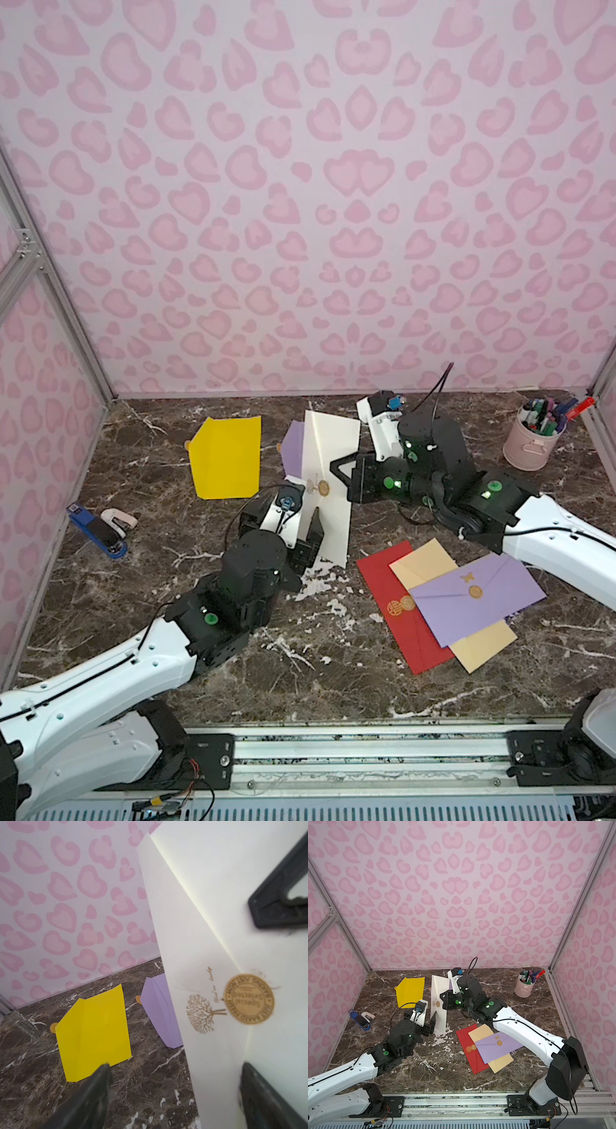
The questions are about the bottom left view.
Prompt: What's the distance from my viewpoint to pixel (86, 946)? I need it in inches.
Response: Roughly 21.9 inches

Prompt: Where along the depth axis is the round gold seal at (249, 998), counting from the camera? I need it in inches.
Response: Roughly 3.1 inches

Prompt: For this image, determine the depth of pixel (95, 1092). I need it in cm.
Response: Roughly 7.8 centimeters

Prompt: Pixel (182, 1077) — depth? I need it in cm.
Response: Roughly 29.4 centimeters

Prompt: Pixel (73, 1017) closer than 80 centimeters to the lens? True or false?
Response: True

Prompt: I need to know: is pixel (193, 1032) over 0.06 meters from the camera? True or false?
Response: True

